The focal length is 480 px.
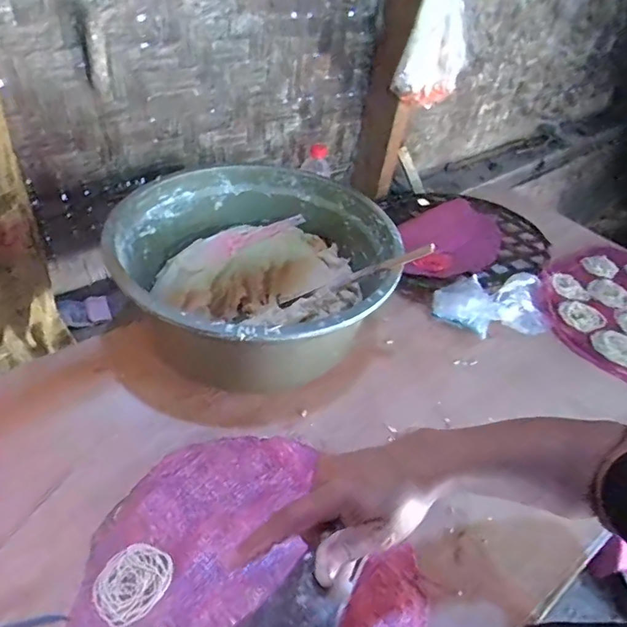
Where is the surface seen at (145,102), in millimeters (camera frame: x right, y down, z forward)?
(-272, -340, 772)

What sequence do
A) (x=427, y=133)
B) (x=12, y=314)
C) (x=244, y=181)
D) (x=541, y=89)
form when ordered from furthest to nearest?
(x=541, y=89) > (x=427, y=133) > (x=244, y=181) > (x=12, y=314)

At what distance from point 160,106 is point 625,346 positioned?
2.826 ft

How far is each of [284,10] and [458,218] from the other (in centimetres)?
49.3

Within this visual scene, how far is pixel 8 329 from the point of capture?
2.216ft

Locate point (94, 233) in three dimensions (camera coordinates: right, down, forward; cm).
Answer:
(-36.5, -13.3, 79.7)

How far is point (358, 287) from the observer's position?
1.16 m

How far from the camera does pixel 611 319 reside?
0.82 metres

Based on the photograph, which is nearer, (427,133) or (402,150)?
(402,150)

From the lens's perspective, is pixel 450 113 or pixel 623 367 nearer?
pixel 623 367

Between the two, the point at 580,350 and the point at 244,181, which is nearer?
the point at 580,350

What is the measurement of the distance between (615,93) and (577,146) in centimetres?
22.8

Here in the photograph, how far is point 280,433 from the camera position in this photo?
90.4 centimetres

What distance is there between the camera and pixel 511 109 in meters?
1.41

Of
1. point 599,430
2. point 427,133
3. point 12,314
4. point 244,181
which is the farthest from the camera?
point 427,133

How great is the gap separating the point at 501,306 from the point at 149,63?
2.214 feet

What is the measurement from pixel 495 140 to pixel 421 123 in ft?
1.08

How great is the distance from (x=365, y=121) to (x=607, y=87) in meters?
0.99

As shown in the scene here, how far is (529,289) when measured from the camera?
2.645ft

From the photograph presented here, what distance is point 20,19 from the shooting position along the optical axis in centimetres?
61.0

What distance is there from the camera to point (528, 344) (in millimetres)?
782

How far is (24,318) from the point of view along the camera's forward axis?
0.69 meters

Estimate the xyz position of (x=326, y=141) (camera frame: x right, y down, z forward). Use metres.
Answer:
(0.030, -0.391, 1.082)
